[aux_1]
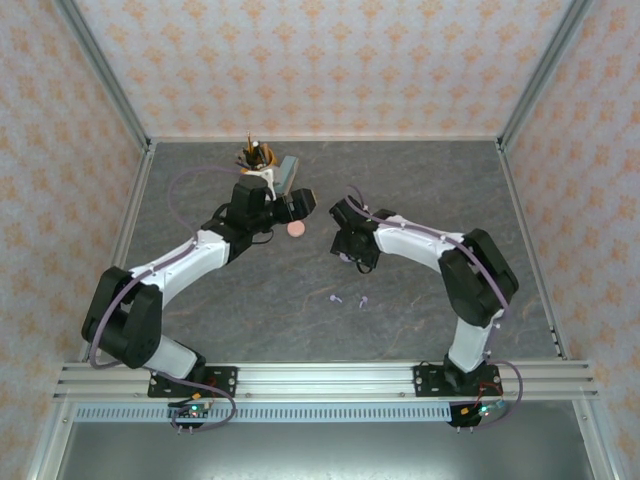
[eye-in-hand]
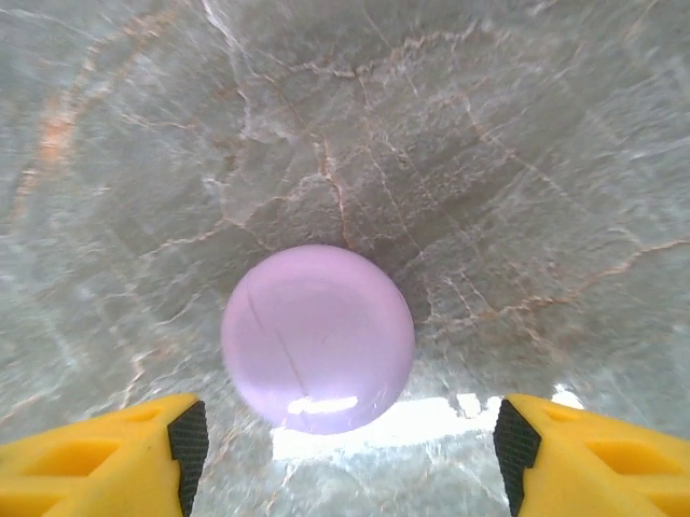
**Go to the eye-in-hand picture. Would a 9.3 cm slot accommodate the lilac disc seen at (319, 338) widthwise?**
Yes.

